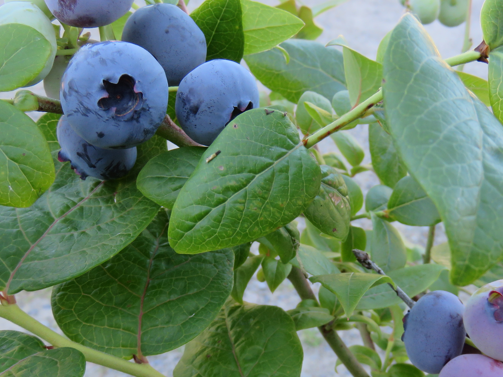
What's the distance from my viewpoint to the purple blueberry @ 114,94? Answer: I'd estimate 10.4 centimeters.
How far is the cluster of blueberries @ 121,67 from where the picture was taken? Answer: Estimated at 10.3 centimeters.
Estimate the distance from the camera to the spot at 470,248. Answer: Somewhere near 8.5 centimeters.
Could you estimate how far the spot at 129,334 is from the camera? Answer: Depth: 14.2 centimeters.
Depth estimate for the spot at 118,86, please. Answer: About 10.3 centimeters.
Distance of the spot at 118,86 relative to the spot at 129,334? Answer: Roughly 5.9 centimeters.
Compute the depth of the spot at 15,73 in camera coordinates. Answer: About 10.4 centimeters from the camera.
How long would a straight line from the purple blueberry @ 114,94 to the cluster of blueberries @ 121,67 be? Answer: Just about 0.4 centimeters.
